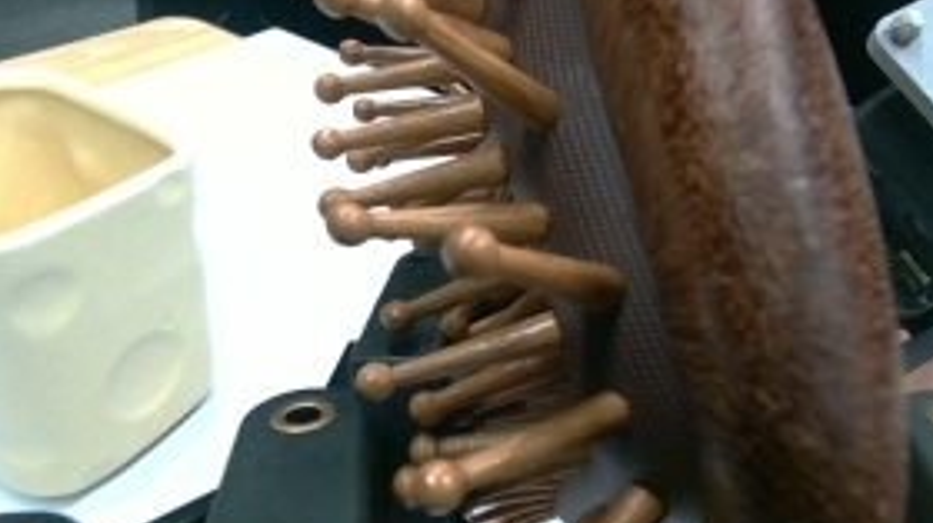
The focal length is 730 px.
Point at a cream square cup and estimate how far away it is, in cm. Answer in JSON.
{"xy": [21, 291], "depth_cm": 18.5}
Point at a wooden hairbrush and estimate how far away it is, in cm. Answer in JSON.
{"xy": [661, 394], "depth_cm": 6.9}
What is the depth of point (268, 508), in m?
0.07
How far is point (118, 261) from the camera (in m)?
0.21
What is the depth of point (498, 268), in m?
0.07
